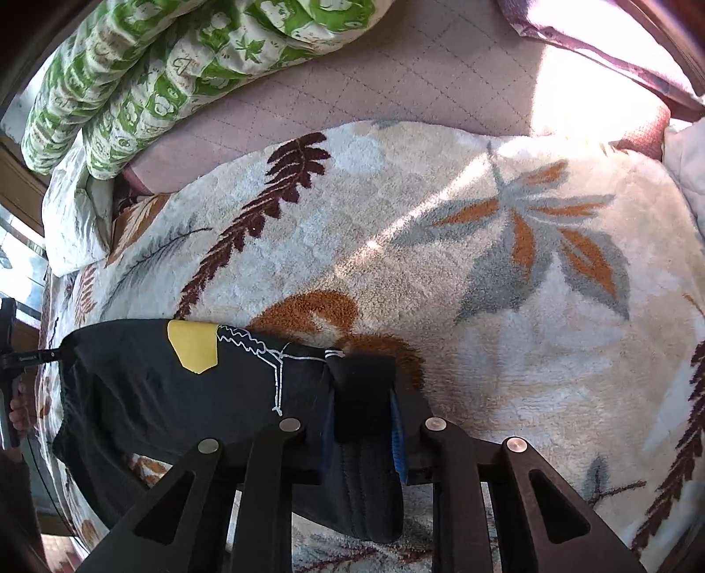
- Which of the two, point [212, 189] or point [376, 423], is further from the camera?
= point [212, 189]
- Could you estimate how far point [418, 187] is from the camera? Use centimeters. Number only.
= 17.3
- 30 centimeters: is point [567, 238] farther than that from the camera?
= No
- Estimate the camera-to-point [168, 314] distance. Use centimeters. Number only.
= 20.0
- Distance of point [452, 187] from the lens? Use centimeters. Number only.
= 16.6
